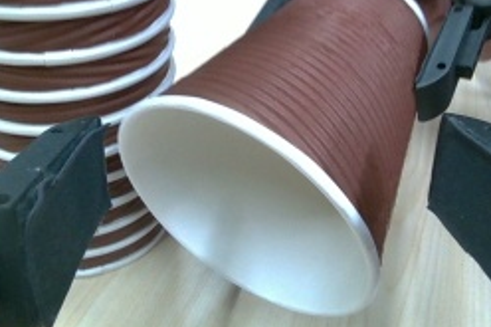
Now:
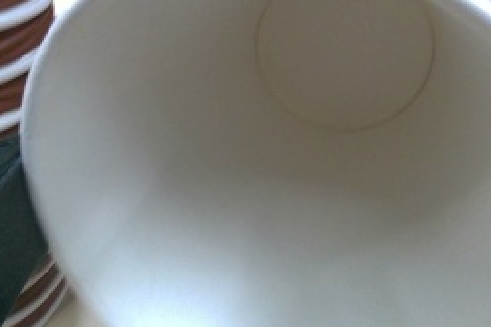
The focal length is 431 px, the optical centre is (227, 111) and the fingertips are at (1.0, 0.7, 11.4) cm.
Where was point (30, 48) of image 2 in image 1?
[155, 19]
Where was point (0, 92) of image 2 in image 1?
[135, 52]
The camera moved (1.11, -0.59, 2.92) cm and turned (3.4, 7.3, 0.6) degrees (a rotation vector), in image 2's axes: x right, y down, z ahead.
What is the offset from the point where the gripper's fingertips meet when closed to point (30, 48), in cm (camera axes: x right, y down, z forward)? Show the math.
Same point in image 1: (155, 19)
Lens distortion: small
Without the rotation = (155, 19) rotated by (-3.4, -7.3, -0.6) degrees = (97, 44)
Shift in x = 97 - 30 = 67 px
Pixels from centre = 97 - 227 = -130 px
Depth = (focal length * move right - pixels from centre * move ahead) / shift = (431 * 1.11 - (-130) * 2.92) / 67 = (478.41 - (-379.6)) / 67 = 858.01 / 67 = 12.8 cm
Right of the camera = (x - centre x) * depth / focal length = (30 - 227) * 12.8 / 431 = -5.9 cm
Down from the camera = (y - centre y) * depth / focal length = (48 - 111) * 12.8 / 431 = -1.9 cm
Offset = (right, down, depth) - fingertips = (-5.9, -1.9, 12.8) - (1.0, 0.7, 11.4) = (-6.9, -2.6, 1.4) cm
Would closing now pinch that exact spot? no
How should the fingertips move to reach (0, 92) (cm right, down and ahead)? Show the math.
Same point in image 1: (135, 52)
Lens distortion: small
Without the rotation = (135, 52) rotated by (-3.4, -7.3, -0.6) degrees = (76, 78)
Shift in x = 76 - 0 = 76 px
Pixels from centre = 76 - 227 = -151 px
Depth = (focal length * move right - pixels from centre * move ahead) / shift = (431 * 1.11 - (-151) * 2.92) / 76 = (478.41 - (-440.92)) / 76 = 919.33 / 76 = 12.1 cm
Right of the camera = (x - centre x) * depth / focal length = (0 - 227) * 12.1 / 431 = -6.4 cm
Down from the camera = (y - centre y) * depth / focal length = (92 - 111) * 12.1 / 431 = -0.5 cm
Offset = (right, down, depth) - fingertips = (-6.4, -0.5, 12.1) - (1.0, 0.7, 11.4) = (-7.4, -1.2, 0.7) cm
Would closing now pinch that exact spot? no
